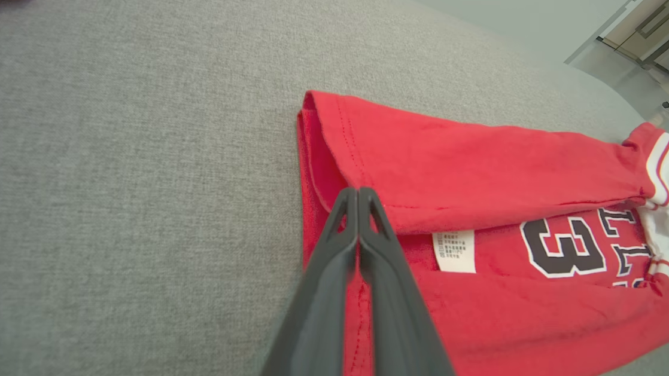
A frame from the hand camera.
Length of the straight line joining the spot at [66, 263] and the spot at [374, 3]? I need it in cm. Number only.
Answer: 30.4
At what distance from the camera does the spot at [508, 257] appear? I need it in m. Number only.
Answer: 0.165
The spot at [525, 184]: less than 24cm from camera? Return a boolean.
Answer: True
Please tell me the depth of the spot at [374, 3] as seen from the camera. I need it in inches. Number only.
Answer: 11.0
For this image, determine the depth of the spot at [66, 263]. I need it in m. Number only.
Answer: 0.101
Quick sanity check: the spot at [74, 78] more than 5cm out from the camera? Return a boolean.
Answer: True
